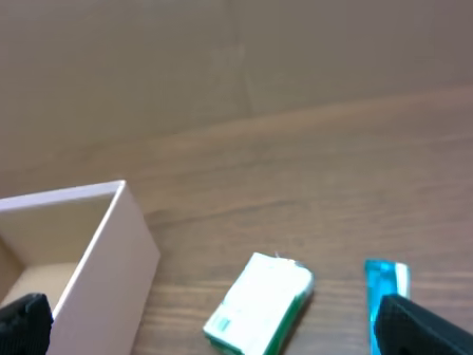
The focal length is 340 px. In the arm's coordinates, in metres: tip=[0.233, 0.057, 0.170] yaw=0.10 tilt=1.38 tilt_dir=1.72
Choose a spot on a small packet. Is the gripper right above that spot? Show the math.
Small packet: at (249, 327)
Where the gripper would land: below the image
Gap right in the image: about -0.008 m
Gap up in the image: about 0.092 m
Image right, in the arm's axes = (cos(yaw), sin(yaw)) = (cos(0.10), sin(0.10)) = (0.995, 0.100)
Image up, in the arm's axes = (-sin(yaw), cos(yaw)) = (-0.100, 0.995)
Move = gap right * image right + gap up * image up = -0.008 * (0.995, 0.100) + 0.092 * (-0.100, 0.995) = (-0.017, 0.091) m
New position = tip + move = (0.233, 0.057) + (-0.017, 0.091) = (0.216, 0.148) m
Length of the move = sqrt((-0.017)^2 + 0.091^2) = 0.093 m
Lined up (within 0.02 m)? 0.093 >= 0.02, so no
